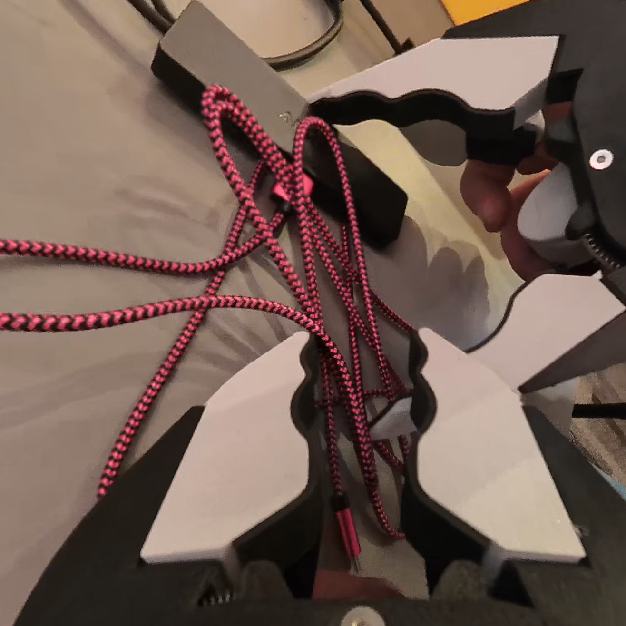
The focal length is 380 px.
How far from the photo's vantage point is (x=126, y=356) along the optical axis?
124 millimetres

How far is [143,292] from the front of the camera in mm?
133

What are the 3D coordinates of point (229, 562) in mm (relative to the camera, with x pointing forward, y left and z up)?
(59, 13, -41)

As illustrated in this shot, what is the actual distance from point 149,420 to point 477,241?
0.204 m

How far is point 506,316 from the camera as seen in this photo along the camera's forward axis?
4.87 inches

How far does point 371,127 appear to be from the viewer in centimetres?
21.0

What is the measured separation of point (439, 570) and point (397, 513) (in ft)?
0.108

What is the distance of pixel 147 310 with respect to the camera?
110 millimetres

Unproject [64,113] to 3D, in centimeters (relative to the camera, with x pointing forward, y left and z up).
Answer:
(13.9, 7.4, 5.8)

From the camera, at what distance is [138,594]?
5.5 centimetres

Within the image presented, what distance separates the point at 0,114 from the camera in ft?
0.427

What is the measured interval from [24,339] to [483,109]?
158 mm

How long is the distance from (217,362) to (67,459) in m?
0.049

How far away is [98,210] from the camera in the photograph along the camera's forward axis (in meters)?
0.134

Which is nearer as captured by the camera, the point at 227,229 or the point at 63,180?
the point at 63,180

